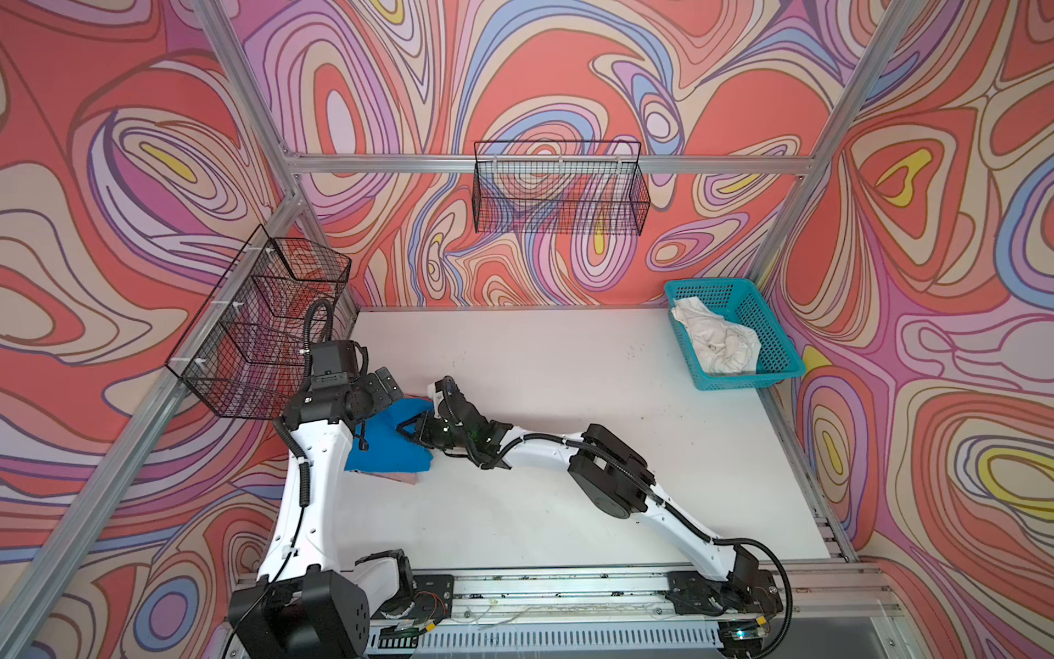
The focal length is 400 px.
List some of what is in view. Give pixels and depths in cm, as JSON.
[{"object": "aluminium right frame post", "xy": [864, 83], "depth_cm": 79.4}, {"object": "teal plastic basket", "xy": [739, 301], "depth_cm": 119.5}, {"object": "aluminium horizontal frame bar", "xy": [295, 164], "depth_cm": 90.4}, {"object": "aluminium corner frame post", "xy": [257, 96], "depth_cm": 80.6}, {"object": "white crumpled t shirt", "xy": [723, 345], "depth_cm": 109.3}, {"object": "aluminium left diagonal frame bar", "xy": [149, 422], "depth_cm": 56.2}]
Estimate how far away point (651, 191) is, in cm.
101.4
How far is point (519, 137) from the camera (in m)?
0.91
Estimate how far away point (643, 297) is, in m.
1.27
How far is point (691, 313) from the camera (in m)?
1.20
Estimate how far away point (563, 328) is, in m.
1.27
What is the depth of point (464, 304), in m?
1.28
